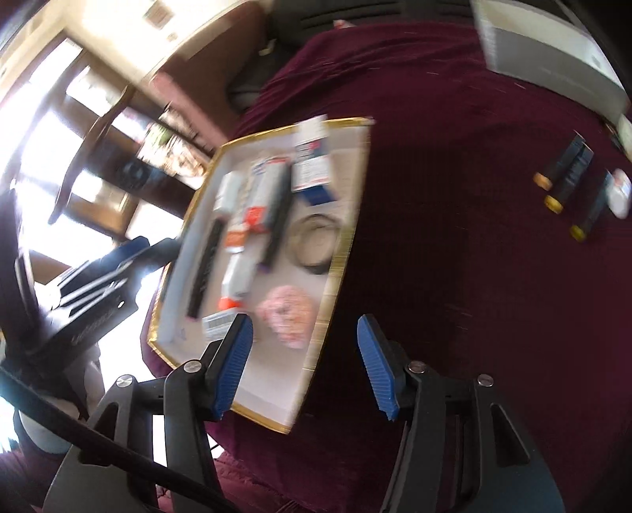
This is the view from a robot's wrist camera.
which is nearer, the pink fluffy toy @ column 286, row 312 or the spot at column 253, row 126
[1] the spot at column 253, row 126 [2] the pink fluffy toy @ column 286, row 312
2
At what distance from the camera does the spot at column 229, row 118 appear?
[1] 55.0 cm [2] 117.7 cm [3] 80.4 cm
2
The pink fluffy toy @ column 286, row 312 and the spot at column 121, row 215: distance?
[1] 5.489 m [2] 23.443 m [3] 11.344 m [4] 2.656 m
4
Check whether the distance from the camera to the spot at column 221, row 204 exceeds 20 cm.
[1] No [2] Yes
2
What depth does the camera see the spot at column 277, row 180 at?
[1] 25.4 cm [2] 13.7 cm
1
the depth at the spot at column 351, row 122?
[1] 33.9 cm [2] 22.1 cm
2
